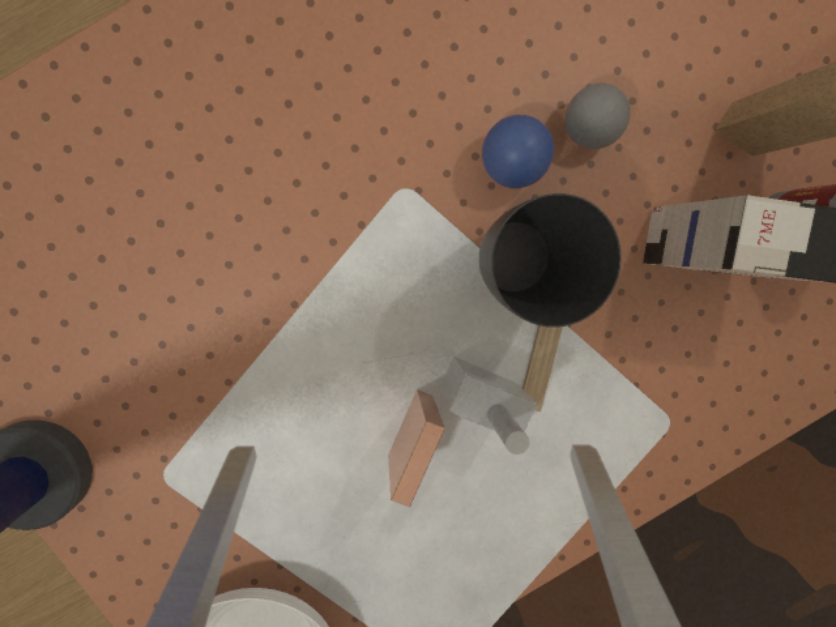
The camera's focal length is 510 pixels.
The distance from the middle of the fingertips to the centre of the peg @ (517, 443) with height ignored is 0.116 metres.
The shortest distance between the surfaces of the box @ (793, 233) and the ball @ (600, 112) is 0.071 metres.
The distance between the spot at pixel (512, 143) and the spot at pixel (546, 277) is 0.118 metres.
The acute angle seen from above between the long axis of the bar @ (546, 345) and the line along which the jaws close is 77°.
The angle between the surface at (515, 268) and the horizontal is 0°.
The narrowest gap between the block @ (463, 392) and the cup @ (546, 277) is 0.060 metres.
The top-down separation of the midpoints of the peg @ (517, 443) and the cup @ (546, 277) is 0.124 metres.
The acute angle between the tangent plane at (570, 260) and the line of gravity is 10°.
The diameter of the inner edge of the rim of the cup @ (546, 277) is 0.086 metres.
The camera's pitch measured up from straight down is 9°.
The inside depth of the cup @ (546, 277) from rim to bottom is 0.104 metres.
